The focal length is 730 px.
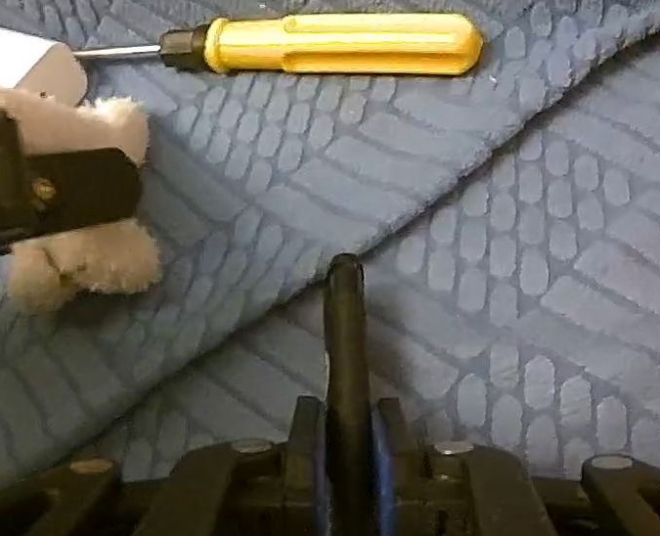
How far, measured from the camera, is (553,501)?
0.08 meters

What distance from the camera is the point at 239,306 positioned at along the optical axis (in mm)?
200

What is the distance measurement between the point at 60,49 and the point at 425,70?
12.8 cm

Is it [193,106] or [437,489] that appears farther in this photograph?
[193,106]

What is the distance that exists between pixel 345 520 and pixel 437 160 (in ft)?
0.39

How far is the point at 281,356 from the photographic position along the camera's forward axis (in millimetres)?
194

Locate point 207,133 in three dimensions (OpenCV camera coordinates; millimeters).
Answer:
(-41, -45, 236)

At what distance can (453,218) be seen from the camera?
20.4 cm

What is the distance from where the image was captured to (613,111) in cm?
20.1

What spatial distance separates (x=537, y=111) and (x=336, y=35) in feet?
0.21

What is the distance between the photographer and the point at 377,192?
208 millimetres

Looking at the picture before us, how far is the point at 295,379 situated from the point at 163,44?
114 millimetres

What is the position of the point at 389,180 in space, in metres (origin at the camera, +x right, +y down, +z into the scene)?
(0.017, -0.026, 0.209)

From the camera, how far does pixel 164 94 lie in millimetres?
241

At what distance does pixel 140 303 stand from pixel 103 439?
1.67 inches

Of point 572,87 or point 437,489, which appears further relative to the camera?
point 572,87

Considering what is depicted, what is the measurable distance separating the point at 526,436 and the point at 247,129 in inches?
5.12

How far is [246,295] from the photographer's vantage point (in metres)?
0.20

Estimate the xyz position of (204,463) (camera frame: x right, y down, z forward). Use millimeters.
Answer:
(-17, 26, 92)

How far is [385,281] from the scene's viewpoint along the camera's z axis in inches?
7.87
